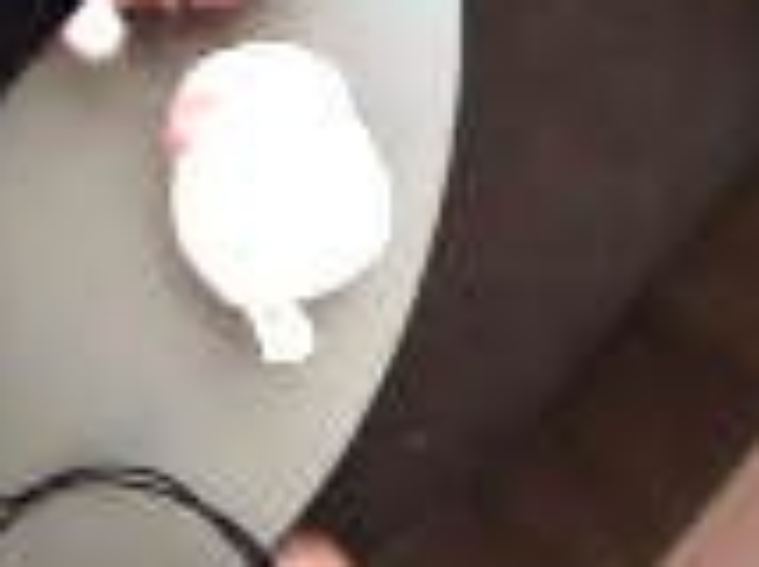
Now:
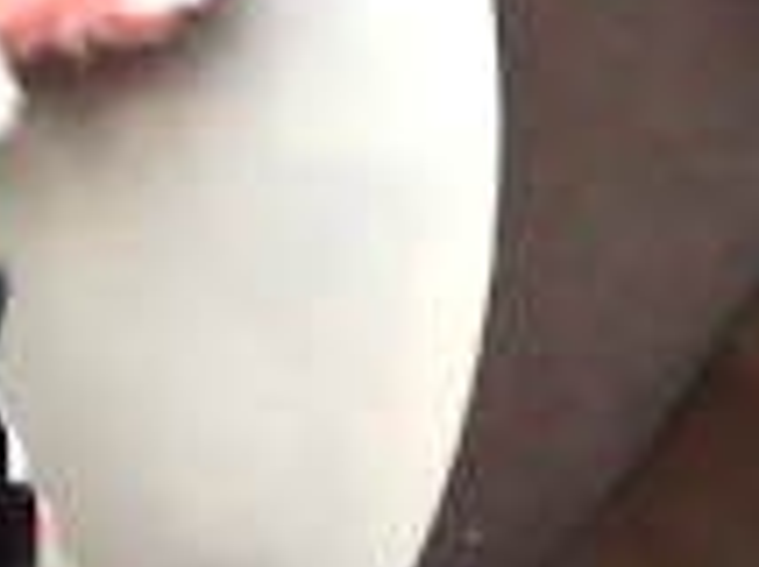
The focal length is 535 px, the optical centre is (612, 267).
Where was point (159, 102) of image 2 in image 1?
[211, 46]
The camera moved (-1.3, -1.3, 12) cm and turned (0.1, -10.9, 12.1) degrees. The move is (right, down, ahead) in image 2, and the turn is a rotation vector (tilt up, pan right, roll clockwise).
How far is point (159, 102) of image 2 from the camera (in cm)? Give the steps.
In image 1: (211, 46)
Lens distortion: too large to triangulate
Estimated depth ≈ 18.1 cm
